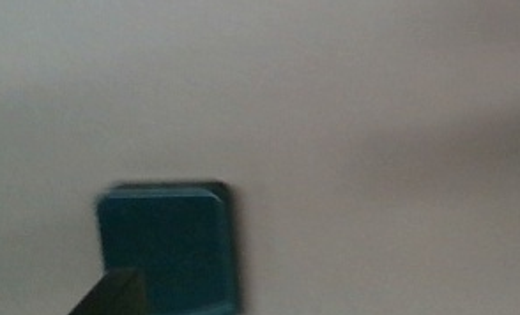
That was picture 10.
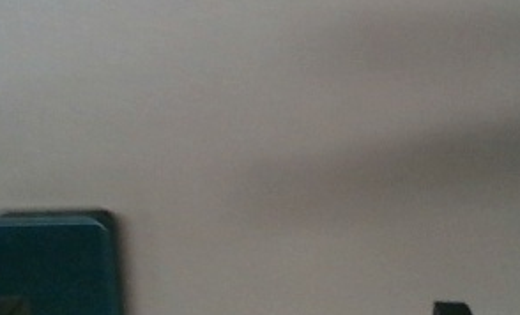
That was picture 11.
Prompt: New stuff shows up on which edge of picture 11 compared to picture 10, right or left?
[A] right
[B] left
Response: [A]

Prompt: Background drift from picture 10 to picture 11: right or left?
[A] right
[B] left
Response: [B]

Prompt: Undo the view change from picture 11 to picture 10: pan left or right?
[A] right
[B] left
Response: [A]

